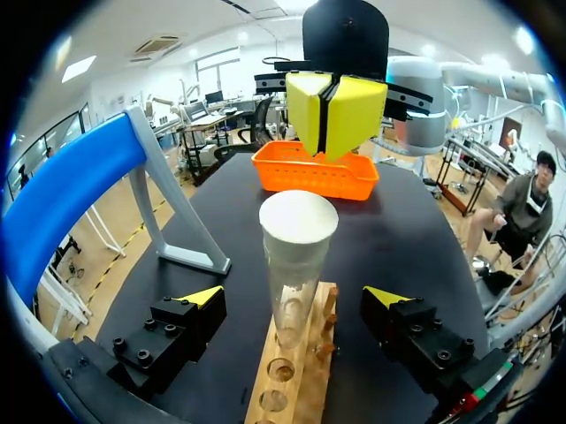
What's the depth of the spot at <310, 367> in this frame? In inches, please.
Approx. 6.4 inches

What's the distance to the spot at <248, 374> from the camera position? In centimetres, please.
Approx. 16.6 centimetres

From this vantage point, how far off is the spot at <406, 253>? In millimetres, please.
Approx. 304 millimetres

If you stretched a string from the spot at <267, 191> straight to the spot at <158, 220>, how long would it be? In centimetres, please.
Approx. 175.4 centimetres

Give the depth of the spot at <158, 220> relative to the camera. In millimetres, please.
Approx. 1599 millimetres

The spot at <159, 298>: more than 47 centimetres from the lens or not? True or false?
False

